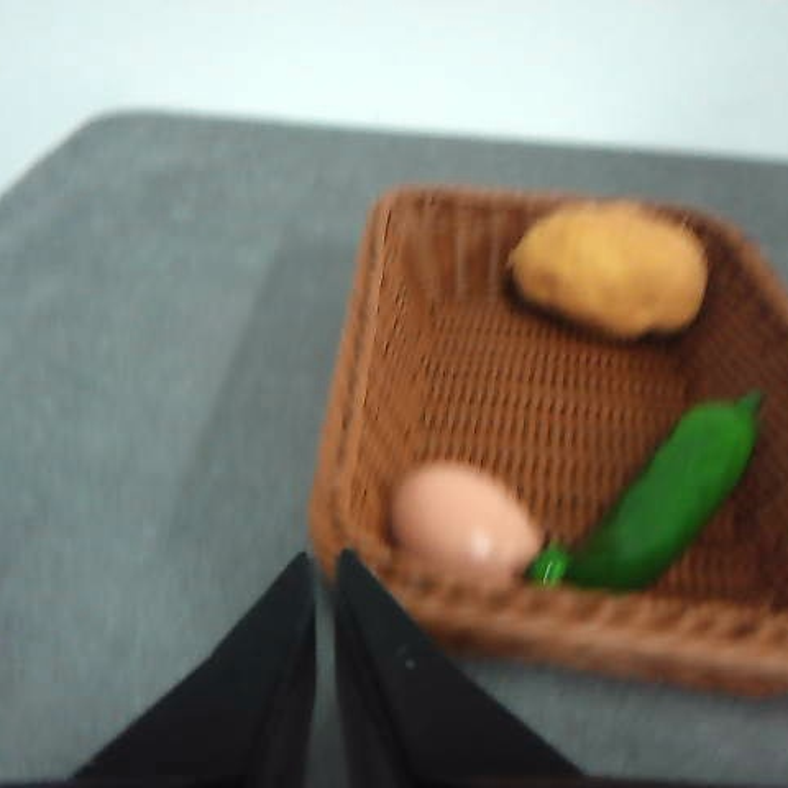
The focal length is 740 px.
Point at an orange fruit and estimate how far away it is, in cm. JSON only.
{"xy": [609, 270], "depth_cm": 35.7}
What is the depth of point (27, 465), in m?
0.316
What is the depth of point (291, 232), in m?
0.506
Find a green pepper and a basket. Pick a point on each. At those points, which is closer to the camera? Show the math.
Green pepper: pixel (668, 491), depth: about 26.7 cm
Basket: pixel (445, 360), depth: about 37.7 cm
Comparison: 26.7 < 37.7
Closer: green pepper
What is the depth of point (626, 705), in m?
0.242
